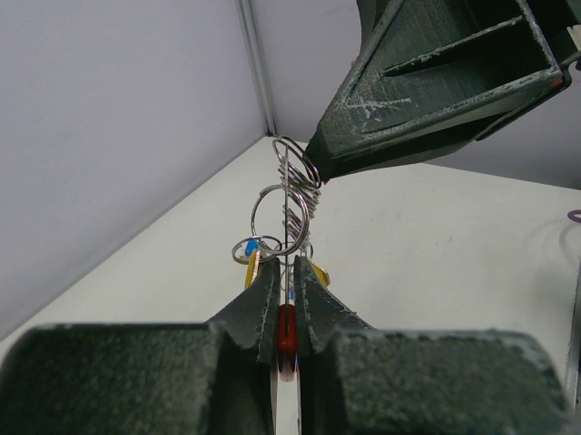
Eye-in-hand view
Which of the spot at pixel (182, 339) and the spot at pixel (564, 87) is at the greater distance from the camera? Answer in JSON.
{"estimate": "spot at pixel (564, 87)"}
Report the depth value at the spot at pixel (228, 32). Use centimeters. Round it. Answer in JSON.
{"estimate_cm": 80}
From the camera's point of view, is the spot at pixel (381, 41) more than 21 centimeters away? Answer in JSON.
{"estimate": false}
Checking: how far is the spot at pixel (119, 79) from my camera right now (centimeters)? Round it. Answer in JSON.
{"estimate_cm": 63}
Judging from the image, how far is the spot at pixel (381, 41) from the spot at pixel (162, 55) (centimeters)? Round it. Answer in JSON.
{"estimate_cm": 68}
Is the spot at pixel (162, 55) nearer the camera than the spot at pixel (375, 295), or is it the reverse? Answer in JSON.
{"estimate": "spot at pixel (375, 295)"}
